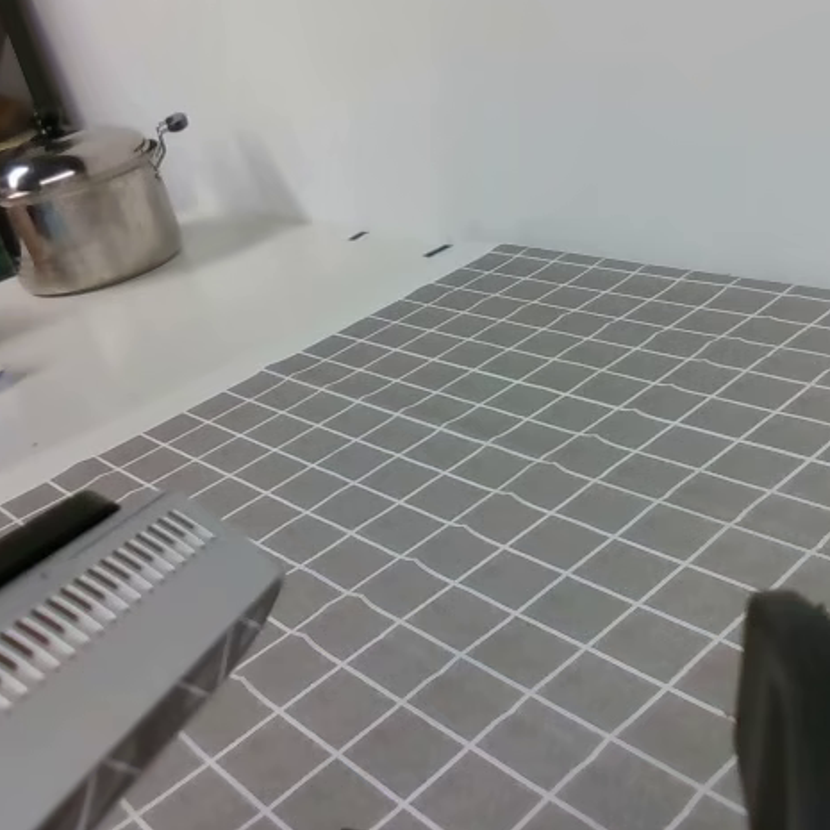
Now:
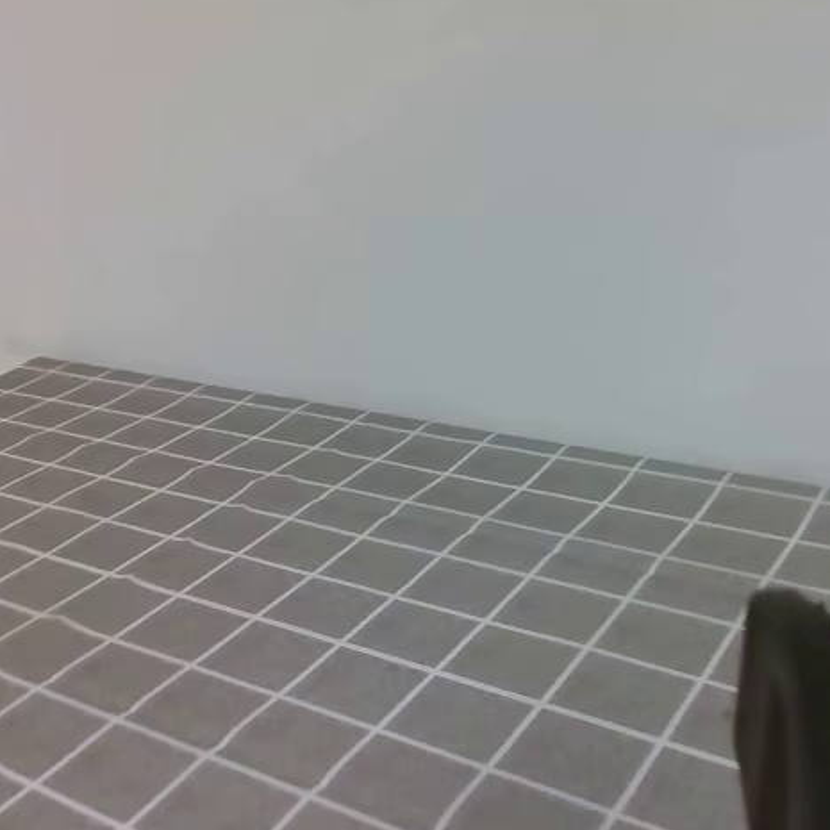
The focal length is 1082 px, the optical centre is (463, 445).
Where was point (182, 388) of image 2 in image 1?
[628, 267]
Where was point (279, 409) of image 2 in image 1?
[714, 284]
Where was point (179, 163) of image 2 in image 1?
[639, 81]
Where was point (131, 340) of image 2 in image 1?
[582, 228]
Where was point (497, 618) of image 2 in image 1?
out of view
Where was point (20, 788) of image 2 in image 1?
[606, 538]
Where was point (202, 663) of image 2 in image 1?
[707, 469]
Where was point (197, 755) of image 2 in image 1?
[721, 525]
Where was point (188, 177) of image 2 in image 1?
[646, 93]
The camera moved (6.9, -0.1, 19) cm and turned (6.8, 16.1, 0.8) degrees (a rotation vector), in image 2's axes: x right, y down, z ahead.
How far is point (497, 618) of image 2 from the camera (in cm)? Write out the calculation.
Match in image 1: out of view, so can't triangulate
Depth ≈ 45.7 cm
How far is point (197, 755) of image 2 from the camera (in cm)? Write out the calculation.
Match in image 1: (721, 525)
Lens distortion: small
Corrected for the turn = (721, 525) rotated by (-6.8, -16.1, -0.8) degrees = (415, 651)
Disparity in x = 415 - 197 = 218 px
Pixels from centre = 415 - 463 = -48 px
Depth = (focal length * move right - pixels from centre * move ahead) / disparity = (1082 * 6.9 - (-48) * 19) / 218 = (7465.8 - (-912)) / 218 = 8377.8 / 218 = 38.4 cm
